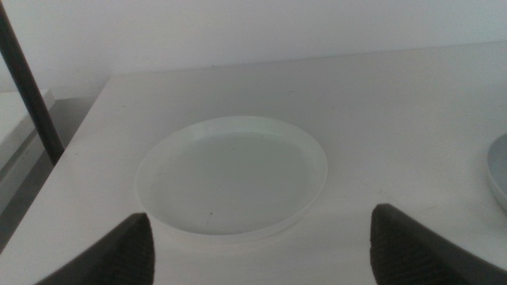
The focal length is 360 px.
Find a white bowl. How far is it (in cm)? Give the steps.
Location: (230, 174)
Endpoints: (142, 160), (321, 190)
Size in the image = √((321 - 142)² + (190 - 160)²) = 181 px
Actual size ≈ 18.5 cm
Distance from the camera = focal length × actual size / size in the image = 360 × 18.5 / 181 = 36.8 cm
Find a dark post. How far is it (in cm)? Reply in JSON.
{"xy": [28, 79], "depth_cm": 38.3}
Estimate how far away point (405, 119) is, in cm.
44.1
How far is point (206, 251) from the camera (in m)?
0.291
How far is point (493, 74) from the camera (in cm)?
52.9
